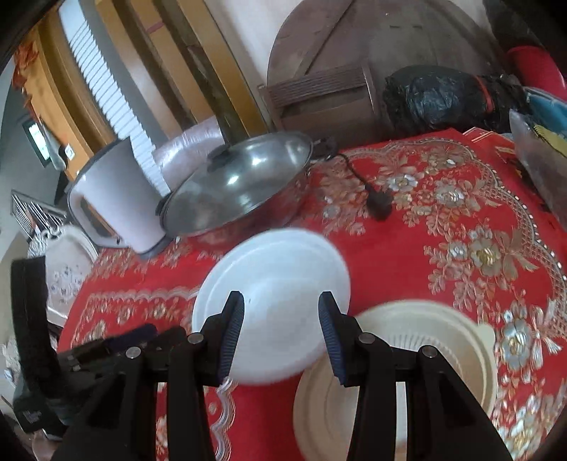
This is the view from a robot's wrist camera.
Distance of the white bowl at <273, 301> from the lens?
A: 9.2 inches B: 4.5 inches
A
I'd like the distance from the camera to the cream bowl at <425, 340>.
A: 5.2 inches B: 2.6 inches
A
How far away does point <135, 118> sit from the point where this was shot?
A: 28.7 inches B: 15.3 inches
A
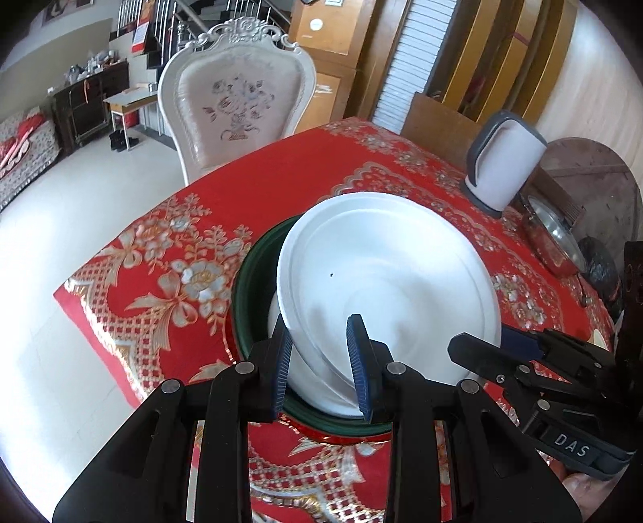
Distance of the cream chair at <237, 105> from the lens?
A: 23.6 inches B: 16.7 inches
A
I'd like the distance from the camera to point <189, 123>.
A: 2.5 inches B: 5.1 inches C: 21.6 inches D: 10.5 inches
C
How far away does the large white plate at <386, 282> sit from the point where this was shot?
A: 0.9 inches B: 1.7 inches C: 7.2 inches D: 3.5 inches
C
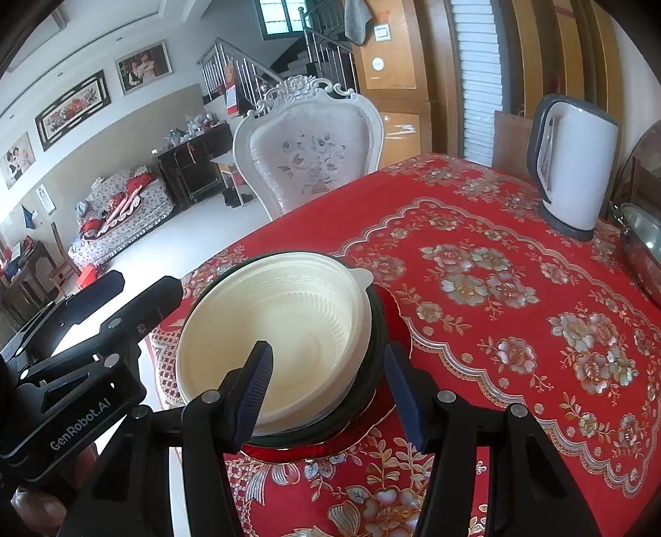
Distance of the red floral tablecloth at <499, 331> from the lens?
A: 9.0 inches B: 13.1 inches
A
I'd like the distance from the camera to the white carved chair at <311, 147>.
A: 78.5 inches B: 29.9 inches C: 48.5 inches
B
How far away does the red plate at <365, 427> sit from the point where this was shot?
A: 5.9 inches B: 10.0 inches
A
